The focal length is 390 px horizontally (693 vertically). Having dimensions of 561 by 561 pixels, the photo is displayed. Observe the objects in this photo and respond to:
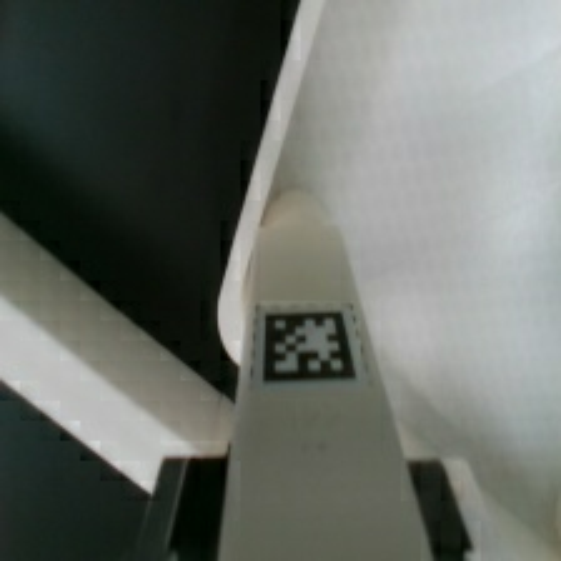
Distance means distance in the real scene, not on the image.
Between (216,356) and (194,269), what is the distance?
2.6cm

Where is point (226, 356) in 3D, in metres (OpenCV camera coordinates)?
(-0.028, 0.022, 0.188)

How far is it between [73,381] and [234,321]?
68mm

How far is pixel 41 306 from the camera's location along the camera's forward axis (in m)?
0.16

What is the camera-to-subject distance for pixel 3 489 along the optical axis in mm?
206

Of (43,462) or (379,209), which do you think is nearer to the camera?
(379,209)

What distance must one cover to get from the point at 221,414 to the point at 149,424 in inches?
1.36

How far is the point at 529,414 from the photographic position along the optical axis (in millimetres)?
190

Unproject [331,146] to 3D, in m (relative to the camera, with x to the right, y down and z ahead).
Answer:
(0.020, -0.031, 0.166)

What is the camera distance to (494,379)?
187mm

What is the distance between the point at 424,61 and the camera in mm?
158

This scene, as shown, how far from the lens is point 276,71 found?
6.33 inches

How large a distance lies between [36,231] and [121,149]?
1.83 inches

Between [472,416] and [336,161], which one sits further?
[472,416]

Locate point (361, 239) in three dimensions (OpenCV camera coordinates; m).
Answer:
(0.034, -0.009, 0.174)

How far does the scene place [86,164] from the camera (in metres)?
0.17

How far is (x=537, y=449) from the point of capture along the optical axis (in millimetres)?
194

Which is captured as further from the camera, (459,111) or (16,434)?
(16,434)

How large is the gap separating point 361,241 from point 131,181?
0.333ft

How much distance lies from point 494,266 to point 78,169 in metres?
0.18

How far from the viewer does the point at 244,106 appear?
16.4 cm
